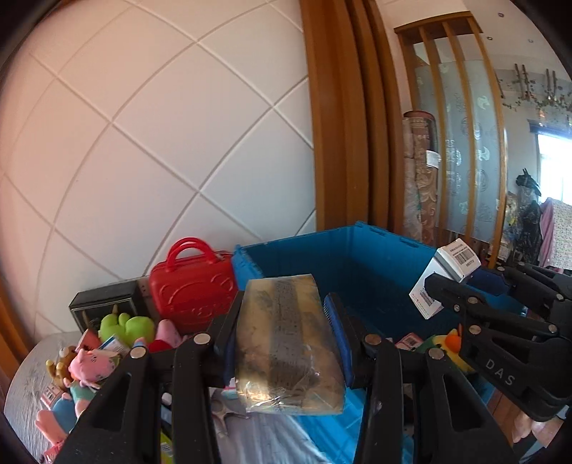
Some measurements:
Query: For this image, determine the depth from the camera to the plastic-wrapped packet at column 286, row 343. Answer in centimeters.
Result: I'd estimate 8.4 centimeters.
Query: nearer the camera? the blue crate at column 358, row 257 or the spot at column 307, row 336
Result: The spot at column 307, row 336, by the look of it.
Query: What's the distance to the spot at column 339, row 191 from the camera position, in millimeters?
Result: The depth is 810 millimeters.
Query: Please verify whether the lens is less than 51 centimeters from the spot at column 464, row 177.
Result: no
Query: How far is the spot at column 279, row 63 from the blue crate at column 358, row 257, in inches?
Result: Roughly 31.3 inches.
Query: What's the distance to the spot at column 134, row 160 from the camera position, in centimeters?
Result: Roughly 54.6 centimeters.
